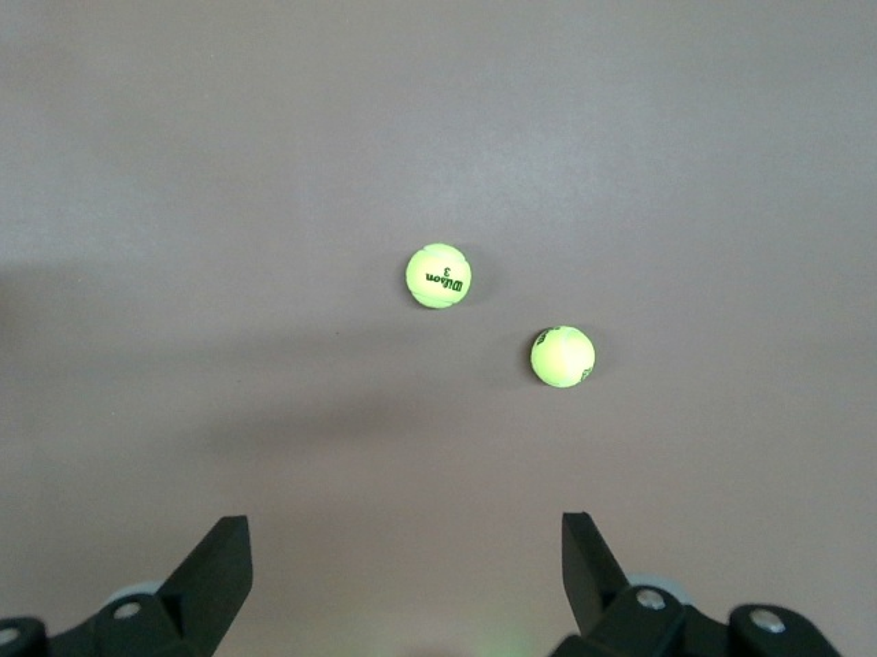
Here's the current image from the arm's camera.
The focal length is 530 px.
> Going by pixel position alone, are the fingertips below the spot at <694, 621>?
No.
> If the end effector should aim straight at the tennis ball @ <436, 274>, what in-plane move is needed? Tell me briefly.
Shift it 0.009 m to the right and 0.073 m up.
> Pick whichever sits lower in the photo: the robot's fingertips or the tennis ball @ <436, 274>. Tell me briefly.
The robot's fingertips are lower in the photo.
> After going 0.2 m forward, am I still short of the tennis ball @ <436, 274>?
yes
